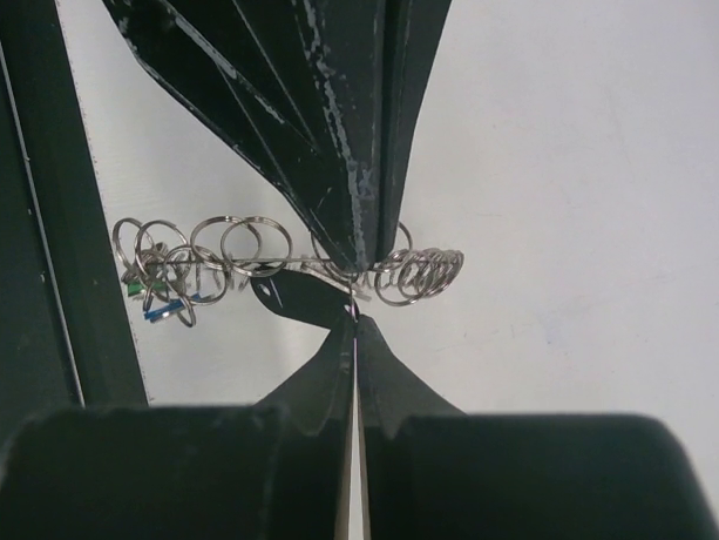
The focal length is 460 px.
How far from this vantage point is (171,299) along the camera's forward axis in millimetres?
288

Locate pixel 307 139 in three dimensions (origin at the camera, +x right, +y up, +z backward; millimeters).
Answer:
(-12, 29, -102)

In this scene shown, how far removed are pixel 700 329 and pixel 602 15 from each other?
0.32 m

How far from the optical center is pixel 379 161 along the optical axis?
10.1cm

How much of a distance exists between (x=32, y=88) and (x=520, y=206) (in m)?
0.35

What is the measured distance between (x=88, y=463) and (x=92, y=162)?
30.3 centimetres

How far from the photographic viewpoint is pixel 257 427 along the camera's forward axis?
0.03m

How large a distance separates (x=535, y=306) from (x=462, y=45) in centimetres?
22.7

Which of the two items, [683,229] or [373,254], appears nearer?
[373,254]

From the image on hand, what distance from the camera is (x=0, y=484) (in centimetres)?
3.1

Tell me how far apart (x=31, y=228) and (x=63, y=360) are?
0.08 m

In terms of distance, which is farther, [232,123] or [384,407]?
[232,123]

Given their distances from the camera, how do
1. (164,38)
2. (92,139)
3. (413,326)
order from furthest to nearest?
(413,326), (92,139), (164,38)

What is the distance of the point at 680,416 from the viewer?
0.41m

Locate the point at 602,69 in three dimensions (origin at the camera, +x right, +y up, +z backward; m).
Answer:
(0.231, 0.190, -0.432)

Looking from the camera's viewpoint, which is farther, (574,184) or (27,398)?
(574,184)

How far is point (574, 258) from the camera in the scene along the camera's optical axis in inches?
15.54

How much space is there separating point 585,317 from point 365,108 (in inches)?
14.44

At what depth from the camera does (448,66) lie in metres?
0.38

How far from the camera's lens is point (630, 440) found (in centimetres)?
3.2

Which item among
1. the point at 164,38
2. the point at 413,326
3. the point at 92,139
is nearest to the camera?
the point at 164,38

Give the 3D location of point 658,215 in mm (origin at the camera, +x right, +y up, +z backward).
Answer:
(285, 52, -433)

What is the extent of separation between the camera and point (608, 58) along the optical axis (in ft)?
1.43
